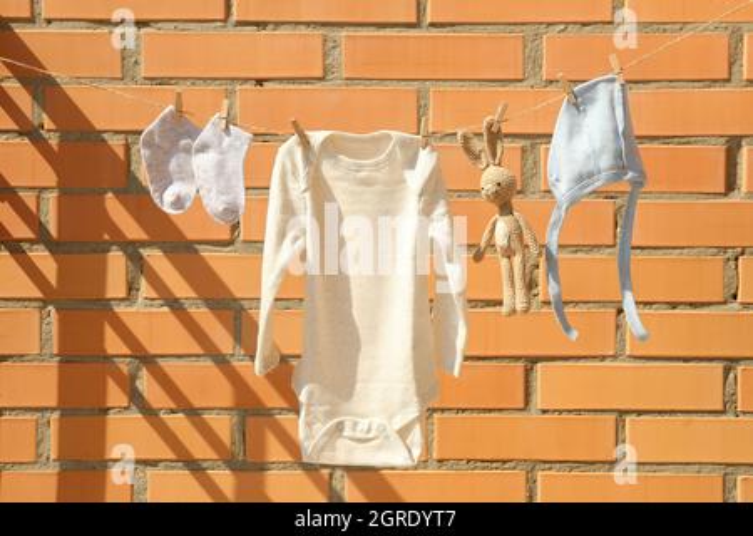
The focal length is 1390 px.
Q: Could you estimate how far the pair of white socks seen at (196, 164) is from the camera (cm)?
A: Around 170 cm.
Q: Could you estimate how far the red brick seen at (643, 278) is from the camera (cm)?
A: Around 194 cm.
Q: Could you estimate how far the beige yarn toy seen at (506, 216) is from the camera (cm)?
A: Around 169 cm.
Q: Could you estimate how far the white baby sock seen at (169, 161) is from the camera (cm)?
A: Around 172 cm.
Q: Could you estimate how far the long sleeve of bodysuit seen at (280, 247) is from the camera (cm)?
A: Around 172 cm.
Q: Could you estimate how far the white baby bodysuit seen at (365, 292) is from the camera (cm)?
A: Around 174 cm.
